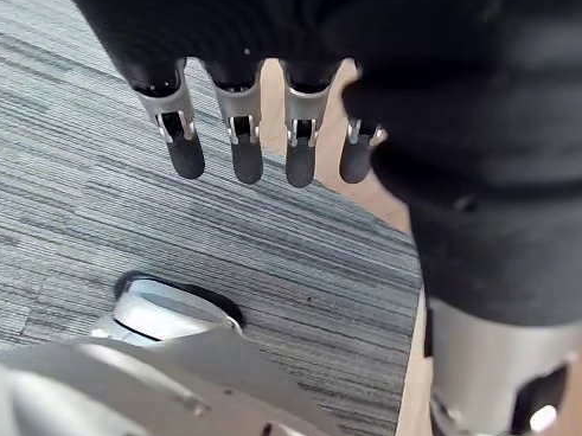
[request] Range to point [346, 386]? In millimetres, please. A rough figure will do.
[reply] around 586 mm
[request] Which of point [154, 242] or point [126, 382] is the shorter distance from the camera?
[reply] point [126, 382]
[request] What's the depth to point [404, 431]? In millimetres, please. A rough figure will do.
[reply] around 574 mm
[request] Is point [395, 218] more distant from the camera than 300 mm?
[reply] yes
